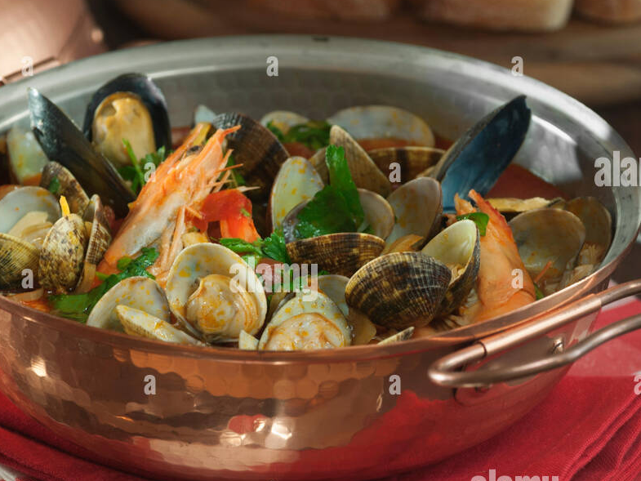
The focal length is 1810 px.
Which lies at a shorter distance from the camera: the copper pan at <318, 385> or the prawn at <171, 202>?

The copper pan

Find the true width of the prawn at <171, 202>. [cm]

2.0cm

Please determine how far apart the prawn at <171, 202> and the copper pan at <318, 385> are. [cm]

12.0cm

